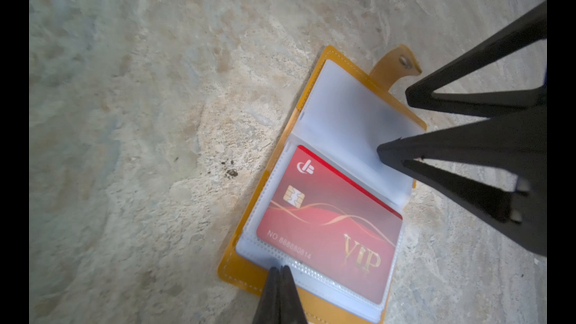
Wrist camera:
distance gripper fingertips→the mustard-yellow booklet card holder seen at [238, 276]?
approx. 2.0 centimetres
